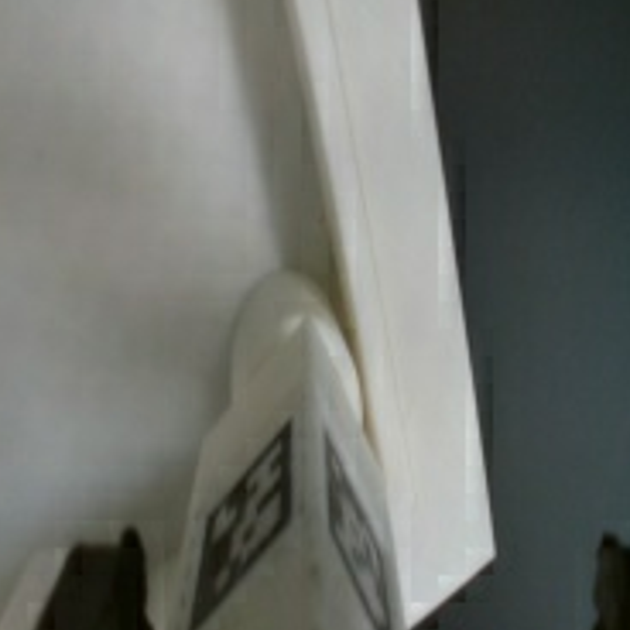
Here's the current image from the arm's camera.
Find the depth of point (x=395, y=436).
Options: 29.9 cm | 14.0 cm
14.0 cm
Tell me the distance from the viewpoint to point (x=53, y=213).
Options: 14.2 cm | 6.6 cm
14.2 cm
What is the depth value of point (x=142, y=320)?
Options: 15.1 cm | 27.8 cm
15.1 cm
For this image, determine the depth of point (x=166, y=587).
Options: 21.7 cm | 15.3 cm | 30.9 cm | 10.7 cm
15.3 cm
